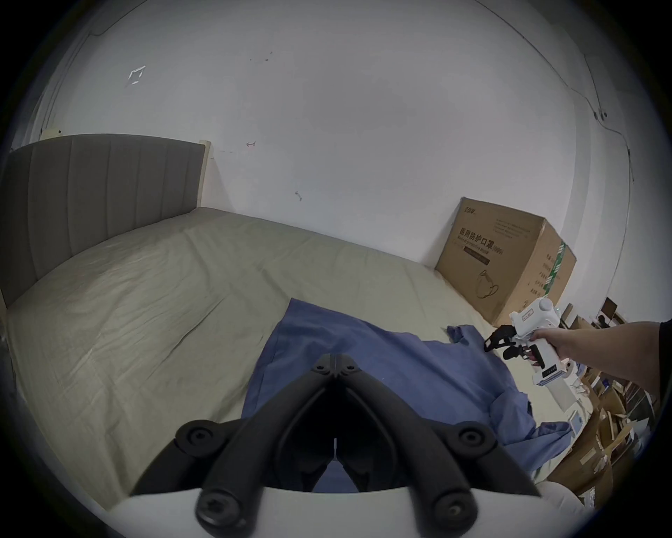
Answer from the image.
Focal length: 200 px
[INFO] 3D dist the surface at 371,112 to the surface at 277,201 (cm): 70.0
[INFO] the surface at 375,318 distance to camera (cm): 46.7
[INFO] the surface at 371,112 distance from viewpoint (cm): 81.9
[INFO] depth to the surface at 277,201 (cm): 100.2
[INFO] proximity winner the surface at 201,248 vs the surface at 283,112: surface at 201,248
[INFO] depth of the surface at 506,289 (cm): 61.0
